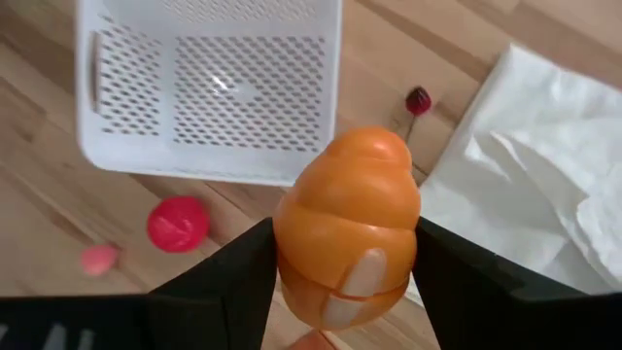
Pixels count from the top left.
Q1. I'd like the distance from the camera to the orange toy at pixel (348, 239). Give it in centimeters. Just the number.
A1. 8.1

Q2. How wide is the orange toy at pixel (348, 239), for grasping purposes in centimeters? Just the number.
A2. 4.1

